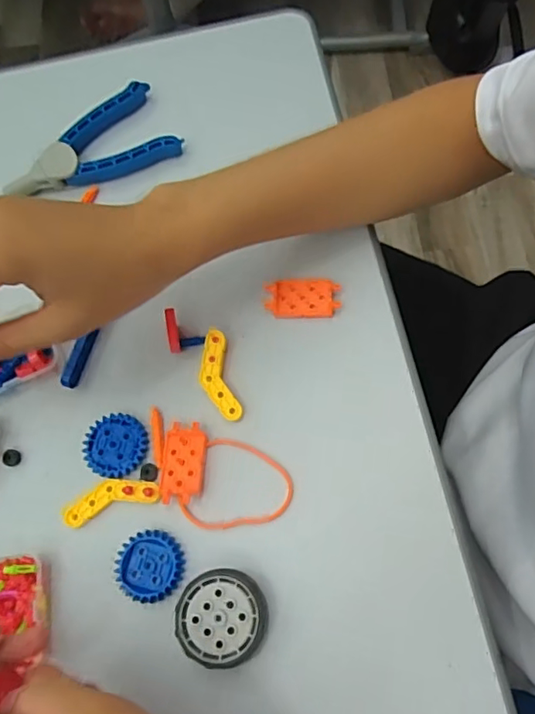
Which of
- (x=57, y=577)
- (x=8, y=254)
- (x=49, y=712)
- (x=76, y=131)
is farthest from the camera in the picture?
(x=76, y=131)

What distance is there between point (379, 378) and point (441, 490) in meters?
0.08

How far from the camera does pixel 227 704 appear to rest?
285 millimetres

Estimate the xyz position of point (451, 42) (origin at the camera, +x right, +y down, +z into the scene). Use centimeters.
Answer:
(40.1, -67.3, 117.1)

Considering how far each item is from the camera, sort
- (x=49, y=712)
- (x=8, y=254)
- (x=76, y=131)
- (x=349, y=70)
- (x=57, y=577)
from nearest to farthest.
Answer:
(x=49, y=712) → (x=8, y=254) → (x=57, y=577) → (x=76, y=131) → (x=349, y=70)

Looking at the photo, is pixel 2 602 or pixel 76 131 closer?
pixel 2 602

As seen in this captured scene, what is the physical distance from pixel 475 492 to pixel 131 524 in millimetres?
250

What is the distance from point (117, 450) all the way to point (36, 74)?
12.56 inches

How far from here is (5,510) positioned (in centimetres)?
33.8

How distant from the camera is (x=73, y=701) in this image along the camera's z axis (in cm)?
22.3

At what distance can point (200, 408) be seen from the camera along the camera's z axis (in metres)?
0.34

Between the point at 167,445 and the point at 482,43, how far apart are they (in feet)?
3.99

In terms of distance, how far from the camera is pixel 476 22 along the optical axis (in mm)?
1120

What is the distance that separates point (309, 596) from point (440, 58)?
4.150 feet

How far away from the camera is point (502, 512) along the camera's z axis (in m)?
0.36

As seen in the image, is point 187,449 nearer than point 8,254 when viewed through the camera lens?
No

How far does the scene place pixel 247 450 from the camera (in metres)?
0.33

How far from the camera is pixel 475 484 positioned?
0.40 m

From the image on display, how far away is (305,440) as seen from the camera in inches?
13.14

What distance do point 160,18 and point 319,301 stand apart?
0.95 meters

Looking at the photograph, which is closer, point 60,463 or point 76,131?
point 60,463

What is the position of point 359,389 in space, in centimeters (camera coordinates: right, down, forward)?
(6.0, 2.2, 34.5)

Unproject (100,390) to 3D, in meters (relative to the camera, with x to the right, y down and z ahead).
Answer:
(-0.107, 0.023, 0.353)
